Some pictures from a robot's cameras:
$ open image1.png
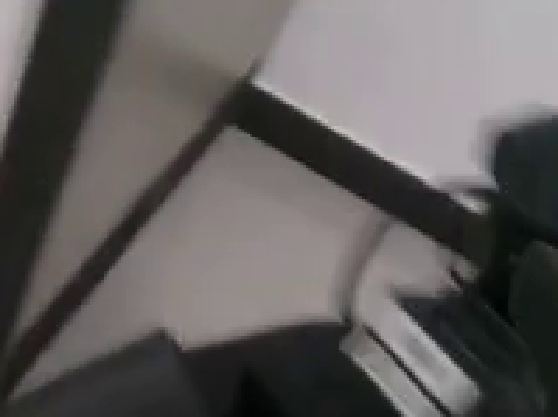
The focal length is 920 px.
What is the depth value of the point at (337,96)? roughly 145 cm
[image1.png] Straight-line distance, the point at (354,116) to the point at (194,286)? roughly 41 cm
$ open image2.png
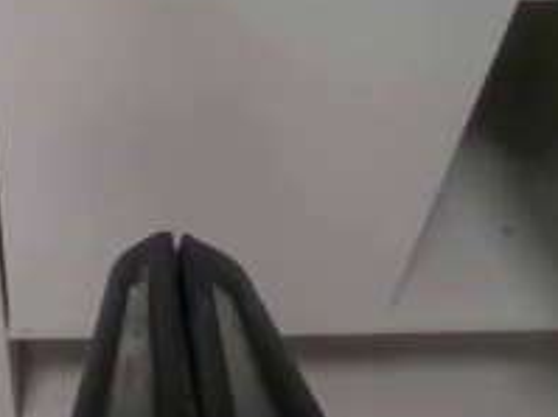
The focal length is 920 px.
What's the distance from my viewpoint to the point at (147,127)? roughly 39 cm
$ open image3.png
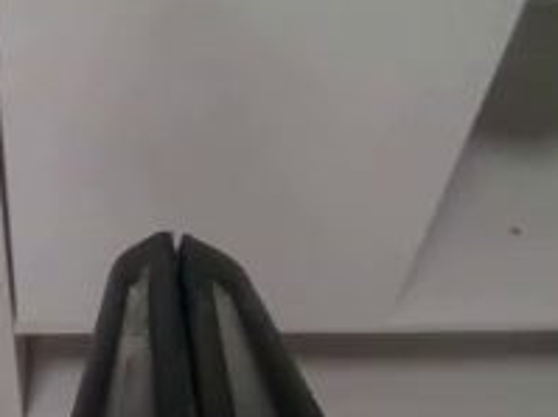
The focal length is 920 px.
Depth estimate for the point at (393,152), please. roughly 44 cm
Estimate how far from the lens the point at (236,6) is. roughly 37 cm
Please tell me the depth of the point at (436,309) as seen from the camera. roughly 54 cm
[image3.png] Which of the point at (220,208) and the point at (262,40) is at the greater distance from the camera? the point at (220,208)
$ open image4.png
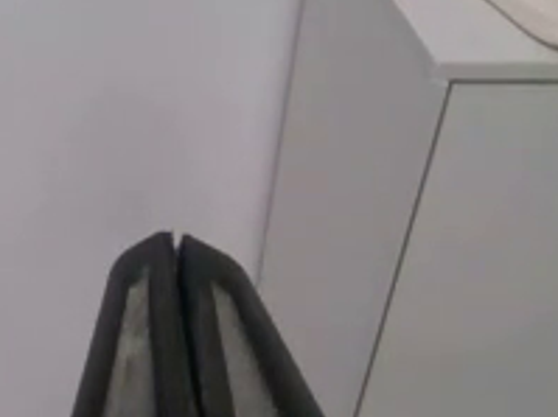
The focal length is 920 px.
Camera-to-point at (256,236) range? roughly 75 cm
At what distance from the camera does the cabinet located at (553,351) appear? roughly 54 cm
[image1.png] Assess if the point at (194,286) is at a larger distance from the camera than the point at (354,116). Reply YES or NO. NO
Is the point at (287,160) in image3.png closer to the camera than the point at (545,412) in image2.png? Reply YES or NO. YES
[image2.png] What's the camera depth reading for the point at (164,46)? roughly 37 cm
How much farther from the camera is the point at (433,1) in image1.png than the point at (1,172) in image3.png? 95 cm
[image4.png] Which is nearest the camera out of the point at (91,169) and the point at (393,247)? the point at (393,247)
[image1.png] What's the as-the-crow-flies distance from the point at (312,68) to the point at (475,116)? roughly 24 cm
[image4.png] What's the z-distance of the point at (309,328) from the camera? roughly 62 cm
